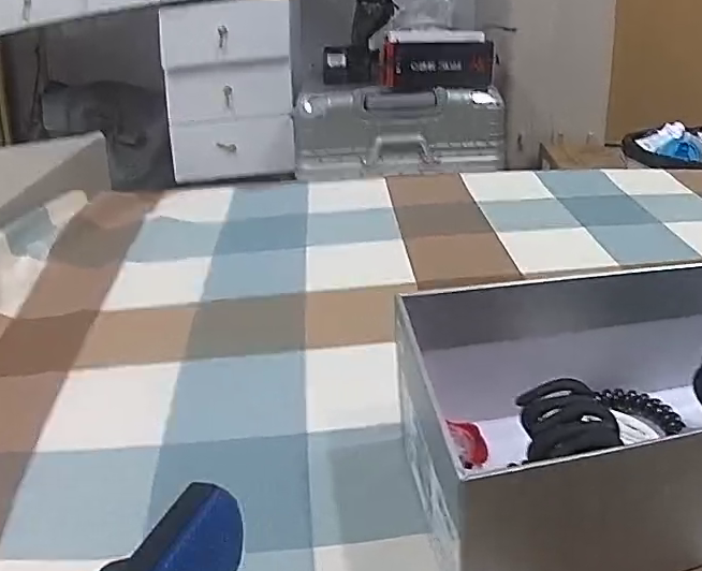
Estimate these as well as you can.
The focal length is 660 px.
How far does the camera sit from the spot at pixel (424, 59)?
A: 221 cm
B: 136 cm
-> B: 136 cm
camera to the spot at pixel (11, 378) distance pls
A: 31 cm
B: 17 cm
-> A: 31 cm
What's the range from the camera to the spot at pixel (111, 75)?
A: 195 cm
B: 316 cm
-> A: 195 cm
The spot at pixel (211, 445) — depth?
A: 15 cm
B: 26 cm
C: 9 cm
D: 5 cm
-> B: 26 cm
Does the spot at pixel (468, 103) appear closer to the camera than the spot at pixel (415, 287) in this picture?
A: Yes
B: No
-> B: No
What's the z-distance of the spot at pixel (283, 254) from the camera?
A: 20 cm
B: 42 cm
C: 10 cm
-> B: 42 cm
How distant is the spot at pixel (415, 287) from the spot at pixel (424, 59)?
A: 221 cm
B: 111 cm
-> B: 111 cm
